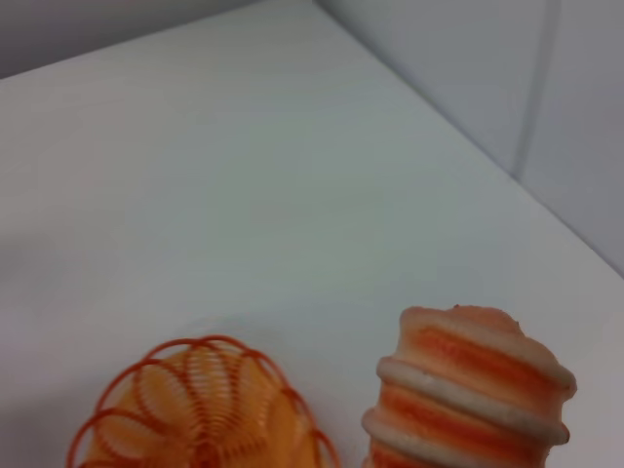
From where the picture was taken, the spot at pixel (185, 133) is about 57 cm away.
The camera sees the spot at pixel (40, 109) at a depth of 61 cm.
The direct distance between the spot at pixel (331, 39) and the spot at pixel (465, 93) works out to 22 cm.
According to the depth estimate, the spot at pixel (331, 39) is 67 cm from the camera.
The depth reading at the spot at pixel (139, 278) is 45 cm.
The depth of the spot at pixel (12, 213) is 51 cm.
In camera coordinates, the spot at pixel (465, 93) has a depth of 51 cm.
